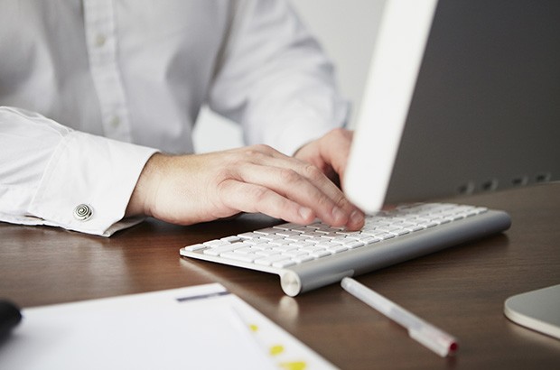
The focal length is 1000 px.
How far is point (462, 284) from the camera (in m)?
0.713
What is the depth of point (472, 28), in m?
0.615
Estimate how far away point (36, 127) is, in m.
0.897
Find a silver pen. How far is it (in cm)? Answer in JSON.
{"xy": [405, 319], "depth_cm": 64.2}
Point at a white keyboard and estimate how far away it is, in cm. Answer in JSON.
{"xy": [350, 249], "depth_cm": 73.2}
